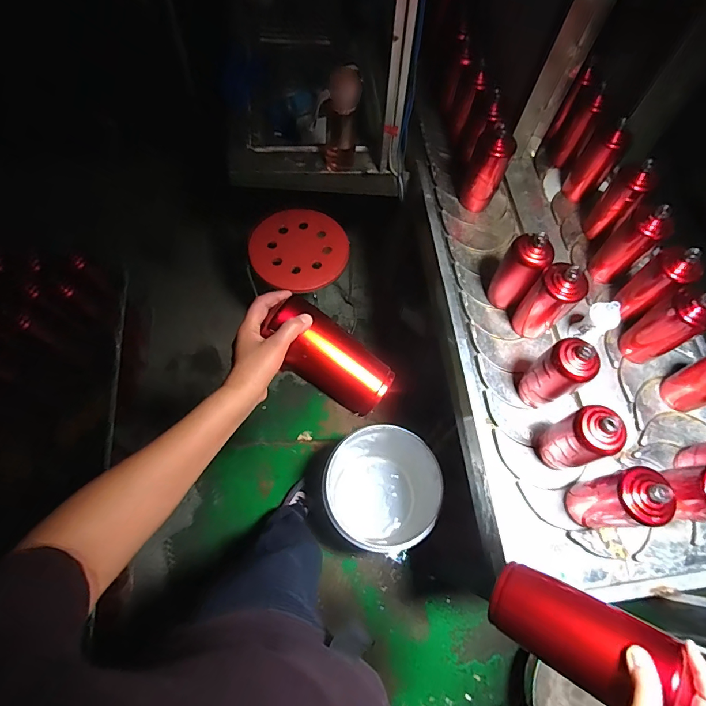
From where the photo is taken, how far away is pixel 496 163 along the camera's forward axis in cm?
90.3

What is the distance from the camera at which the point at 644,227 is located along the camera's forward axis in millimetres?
812

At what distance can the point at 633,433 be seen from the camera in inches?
31.25

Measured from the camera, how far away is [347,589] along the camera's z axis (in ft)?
4.143

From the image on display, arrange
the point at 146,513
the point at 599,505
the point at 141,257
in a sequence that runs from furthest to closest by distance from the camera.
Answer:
the point at 141,257
the point at 599,505
the point at 146,513

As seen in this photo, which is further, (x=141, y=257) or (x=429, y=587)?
(x=141, y=257)

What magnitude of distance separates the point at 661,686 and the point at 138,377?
1548 millimetres

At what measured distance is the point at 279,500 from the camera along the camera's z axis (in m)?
1.400

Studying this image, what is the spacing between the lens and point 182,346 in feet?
6.009

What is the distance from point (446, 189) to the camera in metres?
1.035

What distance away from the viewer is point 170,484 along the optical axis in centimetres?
41.8

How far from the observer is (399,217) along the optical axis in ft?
5.006

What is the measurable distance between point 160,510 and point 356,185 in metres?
0.945

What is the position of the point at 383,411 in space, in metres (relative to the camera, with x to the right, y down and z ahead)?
(0.122, 0.231, 1.634)

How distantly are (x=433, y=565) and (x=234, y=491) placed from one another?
69.5cm

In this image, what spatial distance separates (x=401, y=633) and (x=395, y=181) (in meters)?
1.320

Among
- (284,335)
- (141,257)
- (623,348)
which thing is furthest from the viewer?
(141,257)

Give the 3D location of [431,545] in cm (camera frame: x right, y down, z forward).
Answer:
(25.4, 62.2, 132.5)

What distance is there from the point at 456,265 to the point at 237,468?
98.6 cm

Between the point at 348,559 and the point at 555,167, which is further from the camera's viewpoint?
the point at 348,559

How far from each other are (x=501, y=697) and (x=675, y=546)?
2.719 feet

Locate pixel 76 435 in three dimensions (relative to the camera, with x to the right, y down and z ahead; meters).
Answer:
(-0.886, 0.265, 1.357)

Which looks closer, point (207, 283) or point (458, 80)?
point (458, 80)
